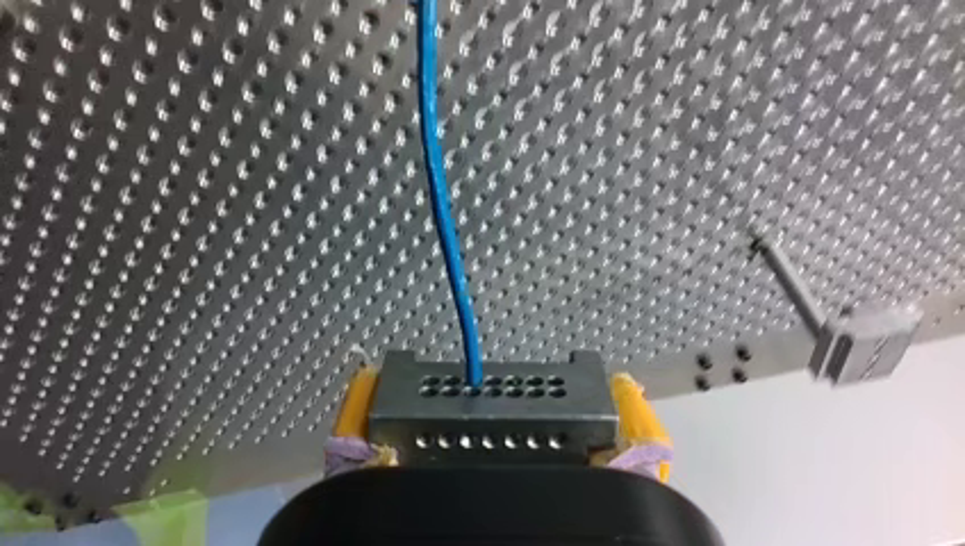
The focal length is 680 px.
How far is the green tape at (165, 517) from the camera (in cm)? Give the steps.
Real size: about 6.1 cm
Edge pixels: (124, 518), (205, 518)
Size in the image = 205 - 124 = 81 px
Distance = focal length * real size / size in the image = 680 * 6.1 / 81 = 51.2 cm
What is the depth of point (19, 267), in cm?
35.9
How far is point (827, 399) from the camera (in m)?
0.570
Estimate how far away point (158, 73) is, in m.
0.293
